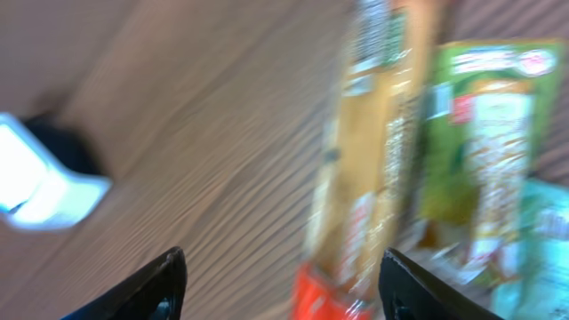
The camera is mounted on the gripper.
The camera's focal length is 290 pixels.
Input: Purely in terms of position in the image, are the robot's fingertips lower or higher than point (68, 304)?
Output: Higher
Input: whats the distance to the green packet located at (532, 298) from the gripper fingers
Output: Roughly 16.2 centimetres
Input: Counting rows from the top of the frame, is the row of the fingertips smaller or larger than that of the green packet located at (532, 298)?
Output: Smaller
